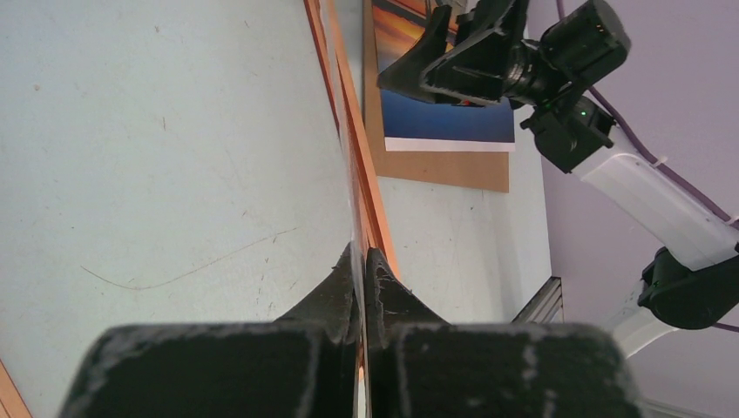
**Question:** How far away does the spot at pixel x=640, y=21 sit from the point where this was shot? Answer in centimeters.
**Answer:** 72.8

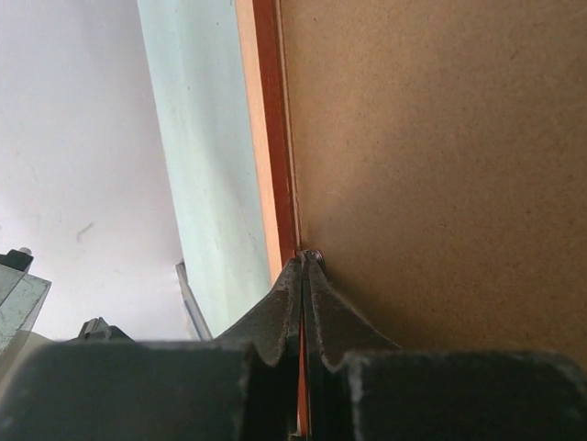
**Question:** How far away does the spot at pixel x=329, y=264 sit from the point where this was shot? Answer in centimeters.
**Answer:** 15.2

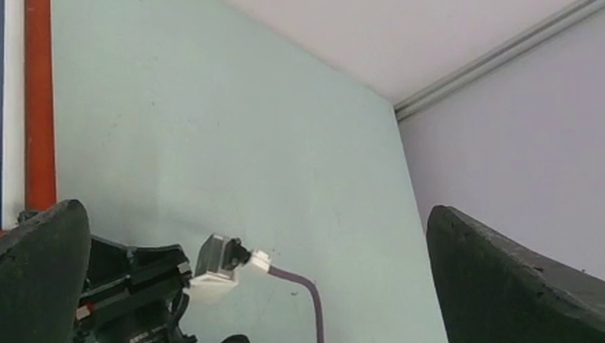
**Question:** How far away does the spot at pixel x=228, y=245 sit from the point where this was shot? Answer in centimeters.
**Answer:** 49.0

